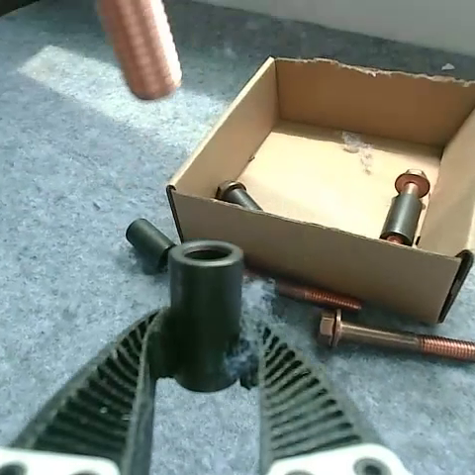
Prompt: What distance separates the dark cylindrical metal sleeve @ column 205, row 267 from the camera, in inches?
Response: About 4.0 inches.

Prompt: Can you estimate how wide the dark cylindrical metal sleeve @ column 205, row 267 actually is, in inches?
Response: About 0.7 inches.

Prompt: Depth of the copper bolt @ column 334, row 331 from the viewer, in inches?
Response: About 8.4 inches.

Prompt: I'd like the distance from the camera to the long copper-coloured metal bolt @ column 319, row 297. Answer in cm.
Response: About 23.4 centimeters.

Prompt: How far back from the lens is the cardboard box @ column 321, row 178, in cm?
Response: About 30.6 centimeters.

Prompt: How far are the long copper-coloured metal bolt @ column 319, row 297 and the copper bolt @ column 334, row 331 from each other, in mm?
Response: About 26 millimeters.

